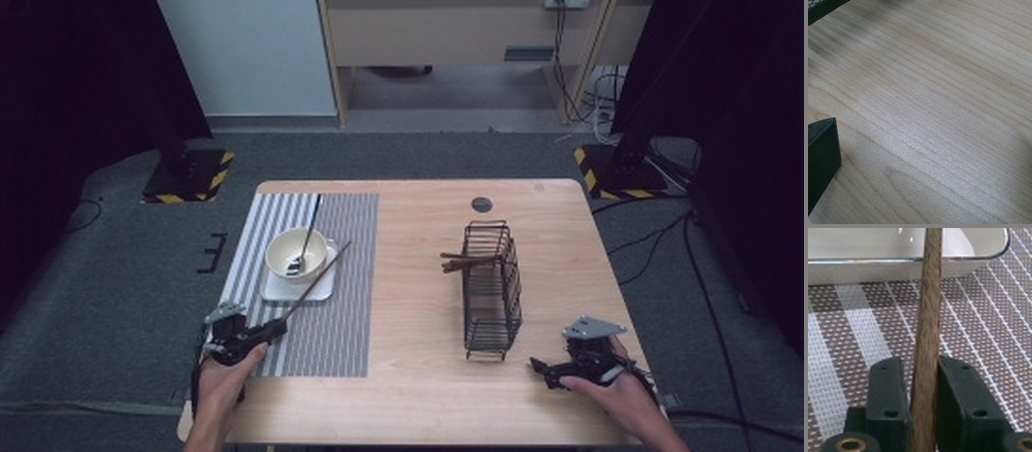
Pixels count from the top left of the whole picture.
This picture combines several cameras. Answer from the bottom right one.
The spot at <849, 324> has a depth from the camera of 13.2 centimetres.
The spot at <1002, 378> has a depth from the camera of 15.1 centimetres.
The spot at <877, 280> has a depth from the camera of 15.0 centimetres.
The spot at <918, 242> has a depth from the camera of 17.9 centimetres.
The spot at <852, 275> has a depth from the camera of 13.7 centimetres.
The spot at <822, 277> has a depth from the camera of 13.0 centimetres.
